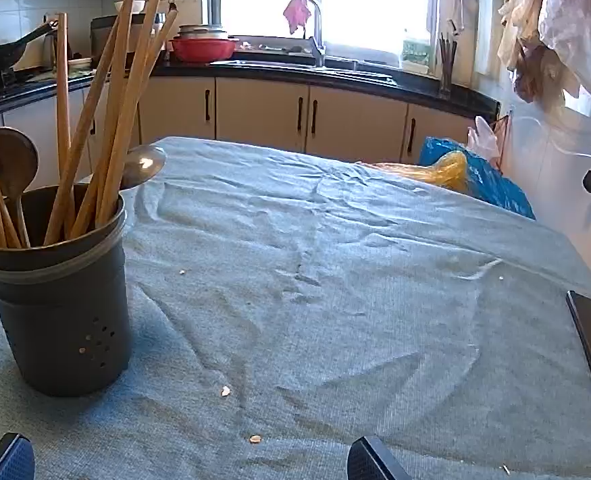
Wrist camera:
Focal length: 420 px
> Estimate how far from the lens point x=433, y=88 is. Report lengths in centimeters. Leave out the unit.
171.8
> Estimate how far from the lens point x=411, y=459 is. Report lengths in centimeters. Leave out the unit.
20.0
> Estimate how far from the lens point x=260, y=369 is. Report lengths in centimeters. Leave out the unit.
24.3
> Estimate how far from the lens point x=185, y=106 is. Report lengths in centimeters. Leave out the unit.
162.4
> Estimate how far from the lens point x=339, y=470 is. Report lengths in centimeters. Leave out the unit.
18.7
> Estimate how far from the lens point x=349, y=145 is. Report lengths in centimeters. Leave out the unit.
156.4
